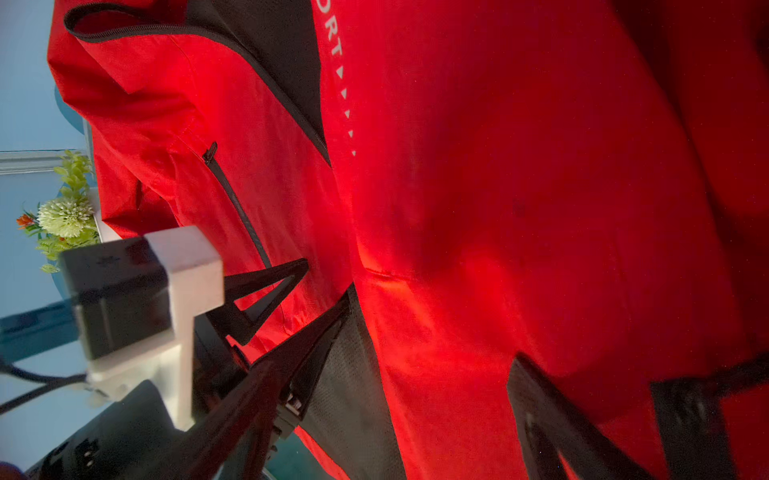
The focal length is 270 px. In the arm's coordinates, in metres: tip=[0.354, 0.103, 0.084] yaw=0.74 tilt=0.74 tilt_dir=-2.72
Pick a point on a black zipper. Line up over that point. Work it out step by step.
Black zipper: pixel (209, 157)
Spot straight below the gripper: (462, 300)
Error right in the image: about -0.335 m
Error up in the image: about 0.061 m
Image right, in the arm's axes = (cos(yaw), sin(yaw)) = (cos(0.74), sin(0.74)) = (0.738, 0.674)
Image up, in the arm's axes = (-sin(yaw), cos(yaw)) = (-0.674, 0.738)
Move = error right * image right + error up * image up = -0.335 * (0.738, 0.674) + 0.061 * (-0.674, 0.738) = (-0.288, -0.181) m
Target = tip + move = (0.354, 0.103) + (-0.288, -0.181) = (0.066, -0.078) m
Length of the move = sqrt((-0.288)^2 + (-0.181)^2) = 0.340 m
Lined up already (within 0.02 m)? 0.340 >= 0.02, so no
